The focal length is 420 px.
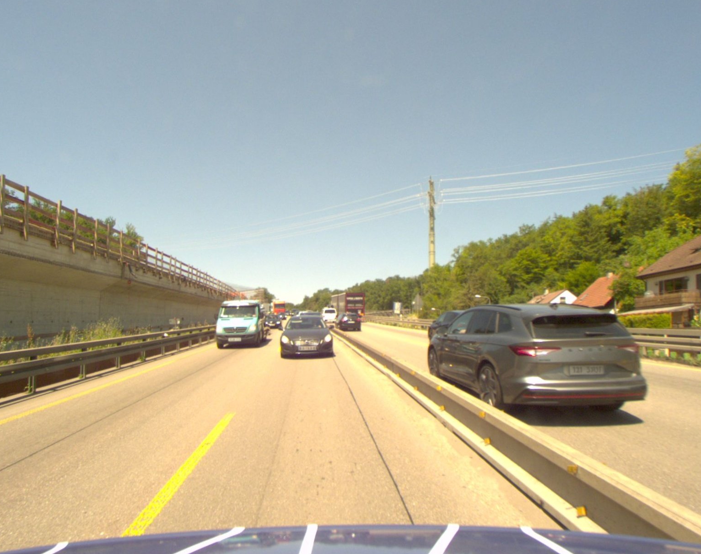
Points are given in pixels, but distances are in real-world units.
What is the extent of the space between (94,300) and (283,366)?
460 inches

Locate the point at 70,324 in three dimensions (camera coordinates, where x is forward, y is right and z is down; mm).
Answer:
(16400, -11935, 1998)

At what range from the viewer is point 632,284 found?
147 ft

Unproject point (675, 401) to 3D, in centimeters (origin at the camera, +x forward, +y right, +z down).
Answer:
(372, 271, 107)

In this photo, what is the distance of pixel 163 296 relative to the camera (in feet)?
88.8

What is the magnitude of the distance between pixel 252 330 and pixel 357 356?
6151 mm

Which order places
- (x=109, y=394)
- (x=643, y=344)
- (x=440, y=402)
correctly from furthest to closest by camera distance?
(x=109, y=394) > (x=440, y=402) > (x=643, y=344)

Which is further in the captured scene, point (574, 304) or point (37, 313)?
point (574, 304)

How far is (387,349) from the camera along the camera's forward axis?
59.9ft

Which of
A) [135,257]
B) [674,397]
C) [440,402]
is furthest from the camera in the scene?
[135,257]

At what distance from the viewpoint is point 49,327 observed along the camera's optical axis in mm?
15003

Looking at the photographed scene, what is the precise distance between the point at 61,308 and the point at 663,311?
40.6 m

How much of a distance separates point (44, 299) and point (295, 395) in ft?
41.3

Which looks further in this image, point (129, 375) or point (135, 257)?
point (135, 257)

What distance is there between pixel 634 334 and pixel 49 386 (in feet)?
38.8

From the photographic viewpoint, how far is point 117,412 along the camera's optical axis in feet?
22.3

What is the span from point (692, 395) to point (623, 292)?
48107 millimetres

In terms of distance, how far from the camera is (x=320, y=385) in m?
9.19

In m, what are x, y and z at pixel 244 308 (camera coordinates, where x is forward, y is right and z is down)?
(20.49, -5.48, 1.61)

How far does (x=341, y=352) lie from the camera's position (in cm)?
1710

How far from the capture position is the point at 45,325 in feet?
48.4

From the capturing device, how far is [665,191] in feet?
279

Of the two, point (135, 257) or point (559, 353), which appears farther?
point (135, 257)
